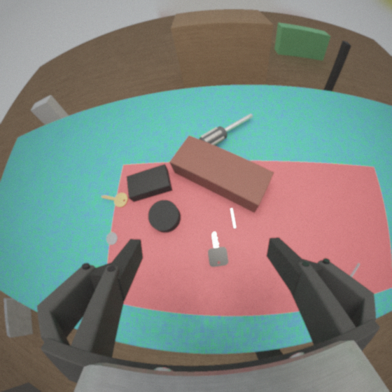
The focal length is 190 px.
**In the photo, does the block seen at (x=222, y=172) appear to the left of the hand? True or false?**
false

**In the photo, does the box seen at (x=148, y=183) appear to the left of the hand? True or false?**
true

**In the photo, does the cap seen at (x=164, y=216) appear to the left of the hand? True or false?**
true

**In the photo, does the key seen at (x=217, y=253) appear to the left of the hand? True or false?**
false

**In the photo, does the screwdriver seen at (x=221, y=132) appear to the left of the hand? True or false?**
false

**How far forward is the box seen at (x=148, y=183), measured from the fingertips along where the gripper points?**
Something like 18.2 centimetres.

